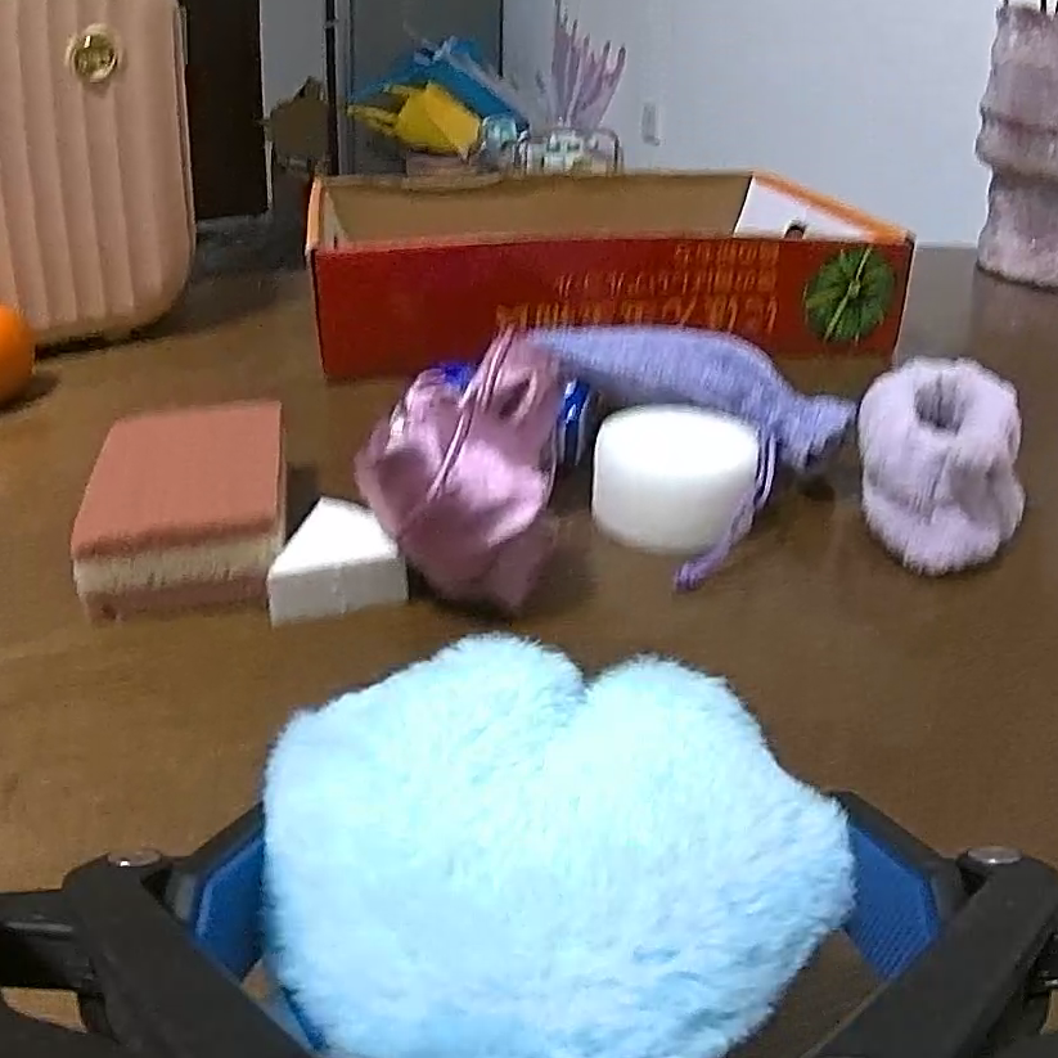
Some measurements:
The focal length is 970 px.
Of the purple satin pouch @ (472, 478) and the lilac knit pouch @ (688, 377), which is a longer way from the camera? The lilac knit pouch
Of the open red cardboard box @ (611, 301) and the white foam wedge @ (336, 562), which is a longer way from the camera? The open red cardboard box
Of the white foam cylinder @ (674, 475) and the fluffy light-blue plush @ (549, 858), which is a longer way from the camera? The white foam cylinder
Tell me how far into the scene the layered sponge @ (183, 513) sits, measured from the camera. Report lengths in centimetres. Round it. Approximately 29 cm
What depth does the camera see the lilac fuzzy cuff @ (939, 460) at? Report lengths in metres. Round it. Approximately 0.31 m
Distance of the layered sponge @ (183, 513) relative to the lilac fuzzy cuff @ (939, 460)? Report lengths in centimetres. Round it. Approximately 25 cm
